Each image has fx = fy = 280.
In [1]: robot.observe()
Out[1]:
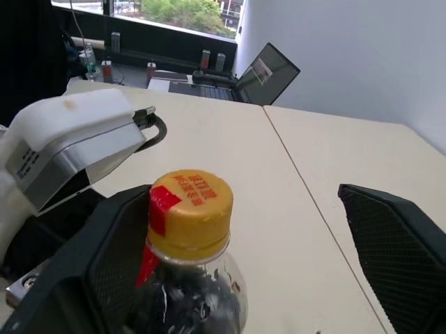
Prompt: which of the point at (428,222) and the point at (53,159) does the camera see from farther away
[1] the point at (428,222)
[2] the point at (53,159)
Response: [2]

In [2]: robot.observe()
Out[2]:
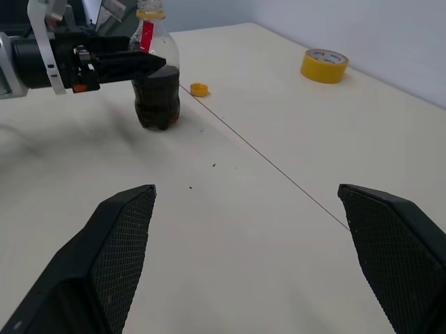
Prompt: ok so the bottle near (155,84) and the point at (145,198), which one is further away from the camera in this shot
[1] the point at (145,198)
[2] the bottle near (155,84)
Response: [2]

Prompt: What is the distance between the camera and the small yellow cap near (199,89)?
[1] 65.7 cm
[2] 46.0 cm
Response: [2]

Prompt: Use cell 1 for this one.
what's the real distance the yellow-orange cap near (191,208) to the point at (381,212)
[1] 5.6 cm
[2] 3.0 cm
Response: [1]

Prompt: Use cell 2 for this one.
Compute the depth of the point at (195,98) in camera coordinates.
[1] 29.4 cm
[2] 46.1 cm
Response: [2]

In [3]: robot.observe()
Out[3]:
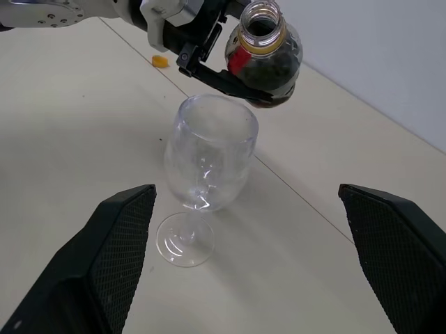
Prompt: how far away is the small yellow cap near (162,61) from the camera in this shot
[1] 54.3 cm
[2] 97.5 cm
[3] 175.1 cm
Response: [1]

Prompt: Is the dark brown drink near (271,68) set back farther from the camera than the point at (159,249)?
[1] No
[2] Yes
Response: [1]

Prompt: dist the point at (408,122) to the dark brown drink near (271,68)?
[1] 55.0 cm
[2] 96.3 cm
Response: [1]

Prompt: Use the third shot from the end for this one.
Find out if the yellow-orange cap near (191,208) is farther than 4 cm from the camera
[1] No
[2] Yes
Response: [2]

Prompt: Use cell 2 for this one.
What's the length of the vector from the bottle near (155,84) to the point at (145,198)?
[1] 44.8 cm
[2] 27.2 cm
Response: [2]

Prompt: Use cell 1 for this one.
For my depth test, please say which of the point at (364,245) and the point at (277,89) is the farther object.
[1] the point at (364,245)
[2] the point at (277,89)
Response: [2]

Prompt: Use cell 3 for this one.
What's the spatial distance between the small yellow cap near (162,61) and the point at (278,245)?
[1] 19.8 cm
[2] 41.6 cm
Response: [2]

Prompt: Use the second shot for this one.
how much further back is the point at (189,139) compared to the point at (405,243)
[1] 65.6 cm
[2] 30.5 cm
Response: [2]

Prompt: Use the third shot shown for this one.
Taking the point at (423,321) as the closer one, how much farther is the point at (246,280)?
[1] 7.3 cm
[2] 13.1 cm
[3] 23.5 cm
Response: [3]

